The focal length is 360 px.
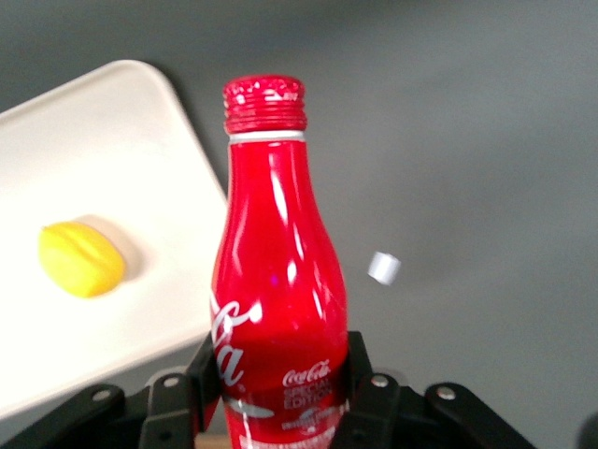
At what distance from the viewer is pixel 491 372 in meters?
0.417

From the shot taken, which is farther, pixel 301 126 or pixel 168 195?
pixel 168 195

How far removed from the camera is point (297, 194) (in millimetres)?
117

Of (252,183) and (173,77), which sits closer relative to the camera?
(252,183)

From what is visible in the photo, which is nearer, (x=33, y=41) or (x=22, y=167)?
(x=33, y=41)

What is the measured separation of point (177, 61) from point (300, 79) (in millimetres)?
107

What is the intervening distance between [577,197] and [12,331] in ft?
1.953

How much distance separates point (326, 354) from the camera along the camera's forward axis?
0.391 ft

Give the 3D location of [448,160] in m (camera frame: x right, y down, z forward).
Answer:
(0.139, -0.062, 0.344)

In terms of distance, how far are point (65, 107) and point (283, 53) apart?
19.7cm

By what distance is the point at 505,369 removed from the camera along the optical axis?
41.7 centimetres

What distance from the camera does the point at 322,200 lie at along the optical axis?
1.144 ft

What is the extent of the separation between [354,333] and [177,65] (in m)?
0.278

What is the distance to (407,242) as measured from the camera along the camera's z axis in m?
0.366

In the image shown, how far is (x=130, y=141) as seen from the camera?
32.4 centimetres

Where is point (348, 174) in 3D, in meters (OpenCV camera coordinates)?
(0.042, -0.048, 0.343)

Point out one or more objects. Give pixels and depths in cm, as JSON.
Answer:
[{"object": "tray", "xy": [103, 123], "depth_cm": 31.8}, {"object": "coke bottle", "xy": [272, 281], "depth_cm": 11.3}]

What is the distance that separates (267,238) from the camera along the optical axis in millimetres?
113
